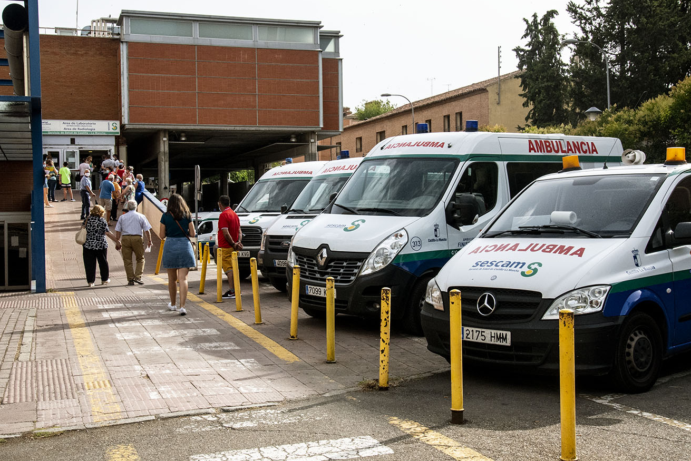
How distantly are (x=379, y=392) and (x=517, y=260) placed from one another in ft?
5.26

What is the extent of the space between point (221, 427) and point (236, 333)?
3787 millimetres

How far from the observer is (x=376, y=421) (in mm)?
5509

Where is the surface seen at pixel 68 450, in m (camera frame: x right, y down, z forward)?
(-1.83, 1.45, 4.98)

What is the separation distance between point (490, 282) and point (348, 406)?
1.53 meters

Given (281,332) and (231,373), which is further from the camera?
(281,332)

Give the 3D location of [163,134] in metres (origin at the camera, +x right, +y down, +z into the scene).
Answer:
(-11.17, -5.91, 45.73)

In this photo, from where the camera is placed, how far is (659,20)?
4073cm

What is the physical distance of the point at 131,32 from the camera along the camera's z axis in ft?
144

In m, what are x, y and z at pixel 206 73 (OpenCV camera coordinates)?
(-8.51, -9.61, 45.60)

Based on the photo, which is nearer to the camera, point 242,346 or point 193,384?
point 193,384

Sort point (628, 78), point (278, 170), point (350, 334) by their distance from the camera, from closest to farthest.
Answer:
1. point (350, 334)
2. point (278, 170)
3. point (628, 78)

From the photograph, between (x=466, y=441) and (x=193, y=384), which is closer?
(x=466, y=441)

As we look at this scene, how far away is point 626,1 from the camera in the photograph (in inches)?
1649

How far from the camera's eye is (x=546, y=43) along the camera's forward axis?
4714cm

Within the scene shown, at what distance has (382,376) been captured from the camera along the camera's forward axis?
6448 millimetres

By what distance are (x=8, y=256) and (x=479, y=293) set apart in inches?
880

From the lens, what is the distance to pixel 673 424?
17.5 ft

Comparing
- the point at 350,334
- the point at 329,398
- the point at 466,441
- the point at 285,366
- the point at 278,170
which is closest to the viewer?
the point at 466,441

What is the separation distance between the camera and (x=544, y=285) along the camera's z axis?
5.96m

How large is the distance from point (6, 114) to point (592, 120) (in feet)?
95.1

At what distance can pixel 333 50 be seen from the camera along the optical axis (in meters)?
49.7

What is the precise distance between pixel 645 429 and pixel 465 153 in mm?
4901
